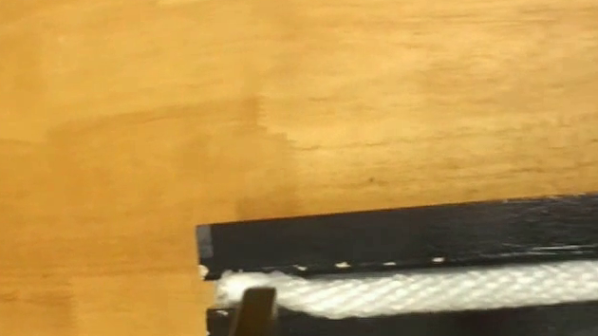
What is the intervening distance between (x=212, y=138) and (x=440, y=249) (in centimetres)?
16.1

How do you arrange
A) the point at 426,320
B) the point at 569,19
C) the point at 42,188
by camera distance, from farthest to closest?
the point at 42,188
the point at 569,19
the point at 426,320

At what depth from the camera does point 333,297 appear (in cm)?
31.6

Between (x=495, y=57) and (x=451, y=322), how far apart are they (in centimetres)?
13.6

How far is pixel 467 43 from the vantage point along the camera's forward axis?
1.157ft

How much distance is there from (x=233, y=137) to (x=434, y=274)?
0.494 ft

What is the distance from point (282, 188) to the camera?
0.387 metres

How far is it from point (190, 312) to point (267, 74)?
144 mm

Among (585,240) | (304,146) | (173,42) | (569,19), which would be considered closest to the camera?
(585,240)

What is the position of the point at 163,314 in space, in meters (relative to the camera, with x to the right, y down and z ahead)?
(-0.080, 0.087, 0.411)

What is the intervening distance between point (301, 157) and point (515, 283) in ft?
0.465

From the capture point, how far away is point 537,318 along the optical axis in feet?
0.931

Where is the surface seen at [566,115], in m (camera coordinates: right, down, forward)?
(0.129, -0.025, 0.335)

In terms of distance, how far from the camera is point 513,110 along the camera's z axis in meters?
0.344

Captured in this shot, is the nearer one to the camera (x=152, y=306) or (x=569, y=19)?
(x=569, y=19)

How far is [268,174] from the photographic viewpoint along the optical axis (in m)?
0.390

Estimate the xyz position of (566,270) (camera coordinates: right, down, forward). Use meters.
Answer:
(0.111, 0.043, 0.282)

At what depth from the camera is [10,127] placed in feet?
1.480

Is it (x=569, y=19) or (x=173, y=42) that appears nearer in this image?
(x=569, y=19)

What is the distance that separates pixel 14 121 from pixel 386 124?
23.8cm

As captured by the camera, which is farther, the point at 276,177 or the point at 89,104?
the point at 89,104

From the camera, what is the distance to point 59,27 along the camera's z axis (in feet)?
1.443

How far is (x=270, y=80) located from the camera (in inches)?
15.37
